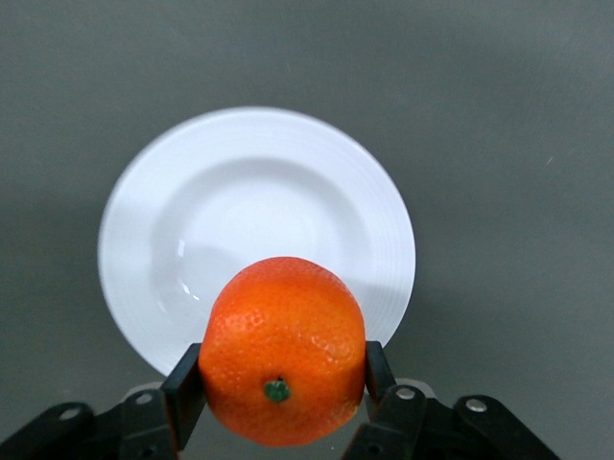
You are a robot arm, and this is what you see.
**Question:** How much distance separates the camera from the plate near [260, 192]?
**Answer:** Approximately 0.271 meters

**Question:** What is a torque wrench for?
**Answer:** It tightens bolts or nuts to a set torque.

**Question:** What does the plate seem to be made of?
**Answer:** Probably glazed ceramic

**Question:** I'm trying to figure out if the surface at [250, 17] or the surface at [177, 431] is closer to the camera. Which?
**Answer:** The surface at [177, 431]

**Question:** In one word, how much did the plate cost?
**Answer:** Unknown; the photo can't show its price.

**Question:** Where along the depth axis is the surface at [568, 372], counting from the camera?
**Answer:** Approximately 0.340 meters

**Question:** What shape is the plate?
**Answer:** Round, with a wide rim

